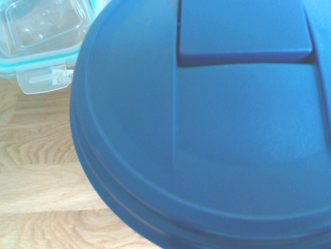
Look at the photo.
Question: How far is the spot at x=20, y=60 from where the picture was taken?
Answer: 31 centimetres

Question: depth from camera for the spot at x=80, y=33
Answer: 33 centimetres

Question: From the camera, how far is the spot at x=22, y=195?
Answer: 31 centimetres

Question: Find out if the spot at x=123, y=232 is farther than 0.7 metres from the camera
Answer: no

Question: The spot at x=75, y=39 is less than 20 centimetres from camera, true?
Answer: no

